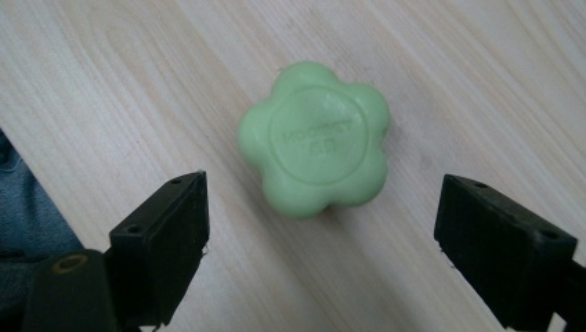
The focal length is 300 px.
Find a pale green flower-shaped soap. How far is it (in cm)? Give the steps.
Pixel: (311, 132)
Opposite edges: (313, 62), (313, 213)
Apparent size = 213 − 62 = 151 px
Real size ≈ 6.3 cm
Depth = focal length × real size / apparent size = 300 × 6.3 / 151 = 12.5 cm
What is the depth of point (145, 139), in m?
0.150
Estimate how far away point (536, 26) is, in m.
0.163
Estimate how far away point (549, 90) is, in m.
0.160
